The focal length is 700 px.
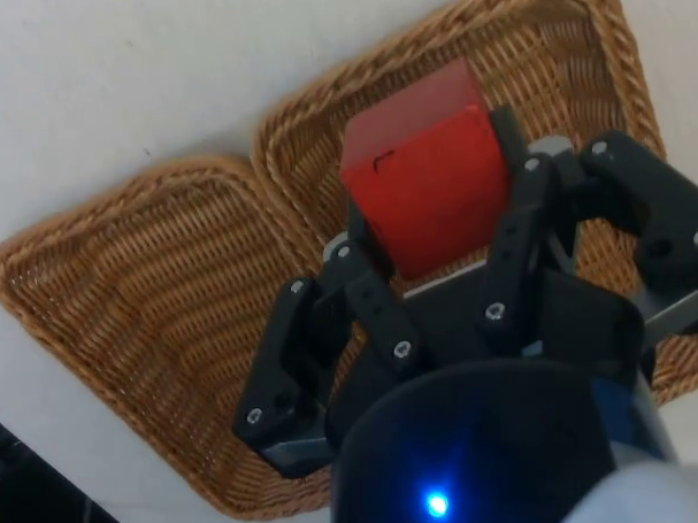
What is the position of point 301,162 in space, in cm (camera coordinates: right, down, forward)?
(-2.6, -5.5, 39.2)

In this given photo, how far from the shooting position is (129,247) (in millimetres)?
479

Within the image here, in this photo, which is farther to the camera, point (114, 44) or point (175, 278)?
point (175, 278)

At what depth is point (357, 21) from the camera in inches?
15.16

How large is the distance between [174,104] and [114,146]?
2.06 inches

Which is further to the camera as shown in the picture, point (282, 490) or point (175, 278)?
point (282, 490)

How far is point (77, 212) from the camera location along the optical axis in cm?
40.2

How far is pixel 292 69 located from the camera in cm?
40.5

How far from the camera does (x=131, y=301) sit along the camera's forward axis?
506 millimetres

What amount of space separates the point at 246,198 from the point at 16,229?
0.20m

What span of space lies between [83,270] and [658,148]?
366 mm

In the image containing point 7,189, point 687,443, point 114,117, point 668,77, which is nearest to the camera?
point 668,77

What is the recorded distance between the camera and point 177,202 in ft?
1.49

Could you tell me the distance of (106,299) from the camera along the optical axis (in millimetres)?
495

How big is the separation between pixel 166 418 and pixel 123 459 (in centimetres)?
14.1

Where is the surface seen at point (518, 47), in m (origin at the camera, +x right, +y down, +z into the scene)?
(0.091, -0.115, 0.378)

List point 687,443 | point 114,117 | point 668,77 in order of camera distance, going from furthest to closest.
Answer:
point 687,443
point 114,117
point 668,77

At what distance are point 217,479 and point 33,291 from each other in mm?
210

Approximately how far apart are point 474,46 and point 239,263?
21.1cm

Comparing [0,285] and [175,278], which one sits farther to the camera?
[175,278]

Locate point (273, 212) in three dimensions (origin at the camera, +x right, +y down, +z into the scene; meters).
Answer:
(-0.042, -0.028, 0.389)

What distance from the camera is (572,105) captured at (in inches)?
15.47

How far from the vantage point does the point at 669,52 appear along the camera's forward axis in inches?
14.91
